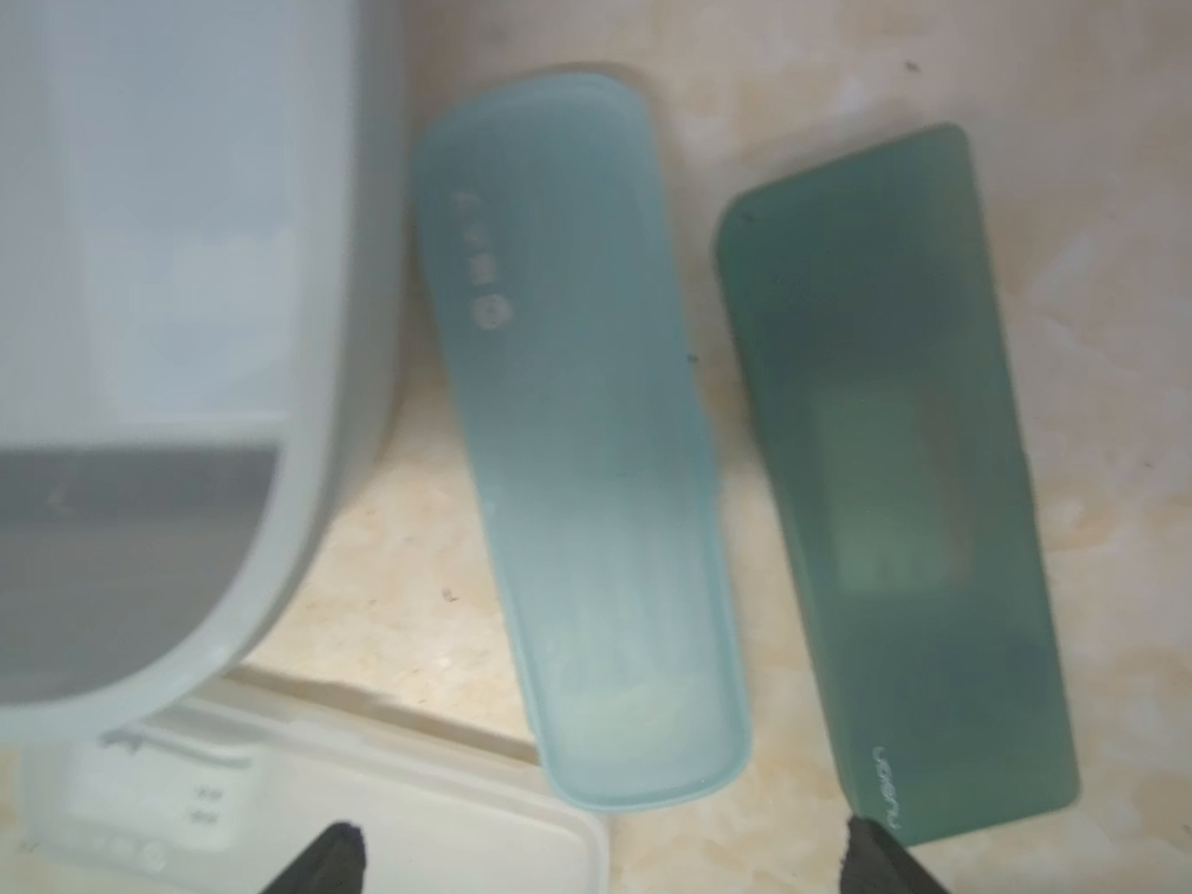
(1) Would a 1.8 inches slot accommodate the pale blue case at (539,180) widthwise?
Solution: Nope.
